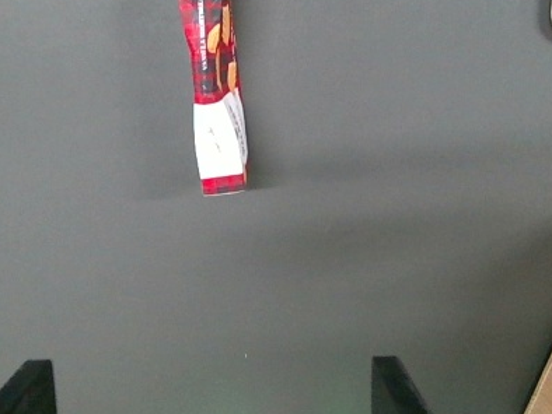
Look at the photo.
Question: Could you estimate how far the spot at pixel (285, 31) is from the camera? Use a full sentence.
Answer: The distance between the lens and the spot at pixel (285, 31) is 56.1cm.

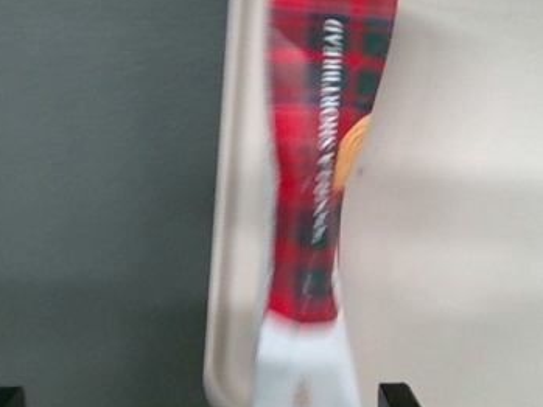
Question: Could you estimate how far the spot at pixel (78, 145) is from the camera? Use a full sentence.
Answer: The distance between the lens and the spot at pixel (78, 145) is 27.8cm.

